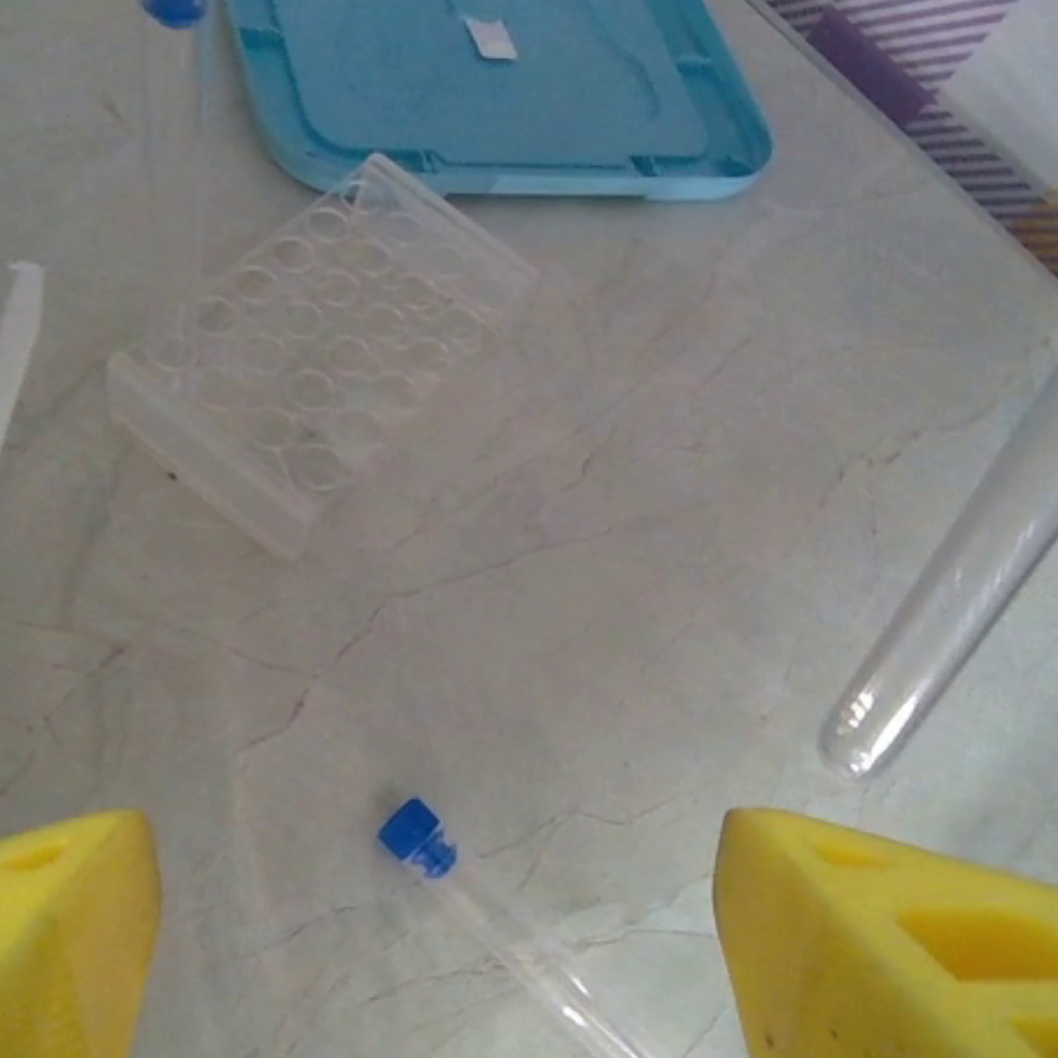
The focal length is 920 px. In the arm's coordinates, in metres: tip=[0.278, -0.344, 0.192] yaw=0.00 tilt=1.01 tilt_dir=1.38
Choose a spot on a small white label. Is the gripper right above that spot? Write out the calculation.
Small white label: at (490, 40)
Spot straight below the gripper: (247, 970)
Error right in the image ≈ 0.074 m
Error up in the image ≈ 0.384 m
Image right, in the arm's axes = (cos(yaw), sin(yaw)) = (cos(0.00), sin(0.00)) = (1.000, 0.000)
Image up, in the arm's axes = (-sin(yaw), cos(yaw)) = (0.000, 1.000)
Move = error right * image right + error up * image up = 0.074 * (1.000, 0.000) + 0.384 * (0.000, 1.000) = (0.074, 0.384) m
Goal = tip + move = (0.278, -0.344) + (0.074, 0.384) = (0.352, 0.040) m
Distance to move = sqrt(0.074^2 + 0.384^2) = 0.391 m
Lined up (within 0.02 m)? 0.391 >= 0.02, so no
